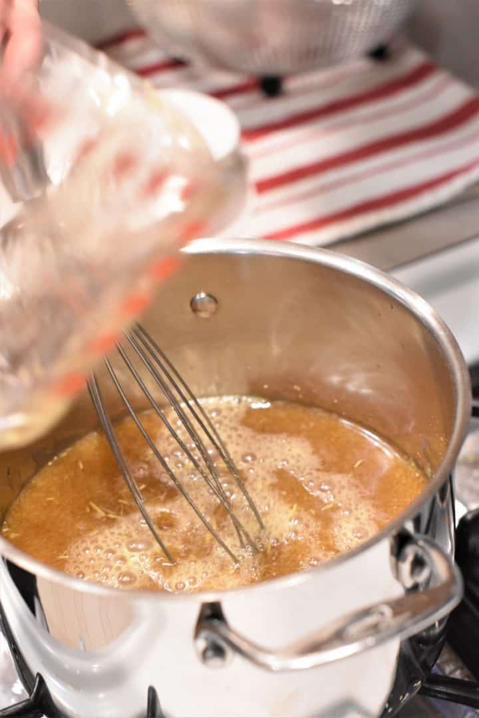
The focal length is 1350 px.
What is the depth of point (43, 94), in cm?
60.8
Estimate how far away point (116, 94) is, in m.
0.588
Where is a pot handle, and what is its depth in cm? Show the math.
Location: (352, 625)
Endpoints: (203, 661), (462, 582)
Apparent span = √((462 - 203)² + (661 - 582)²) = 271 px
True span ≈ 11.0 cm
Distance from the camera = focal length × true span / apparent span = 1350 × 11.0 / 271 = 54.8 cm
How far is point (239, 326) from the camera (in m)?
0.771
